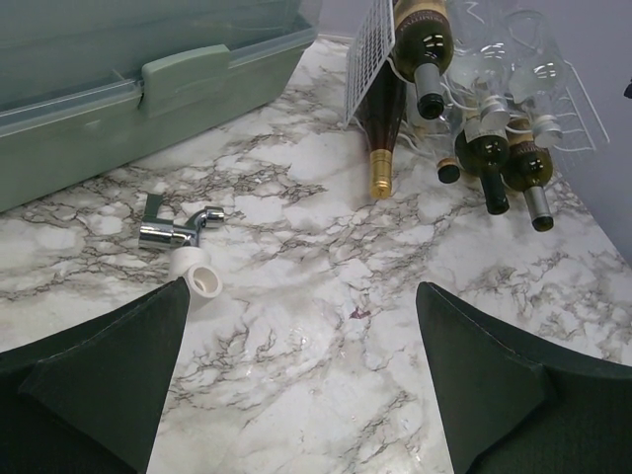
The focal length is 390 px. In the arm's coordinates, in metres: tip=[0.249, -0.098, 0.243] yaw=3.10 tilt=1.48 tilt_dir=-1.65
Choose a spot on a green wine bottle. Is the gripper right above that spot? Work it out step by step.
Green wine bottle: at (425, 43)
Going straight down, the gripper lands at: (213, 406)
Gap right in the image ≈ 0.165 m
Gap up in the image ≈ 0.388 m
Image right, in the arm's axes = (cos(yaw), sin(yaw)) = (cos(3.10), sin(3.10)) = (-0.999, 0.042)
Image up, in the arm's axes = (-sin(yaw), cos(yaw)) = (-0.042, -0.999)
Move = gap right × image right + gap up × image up = 0.165 × (-0.999, 0.042) + 0.388 × (-0.042, -0.999) = (-0.181, -0.381) m
Goal = tip + move = (0.249, -0.098) + (-0.181, -0.381) = (0.068, -0.479) m
Length of the move = √((-0.181)² + (-0.381)²) = 0.422 m
Lined up (within 0.02 m)? 0.422 ≥ 0.02, so no
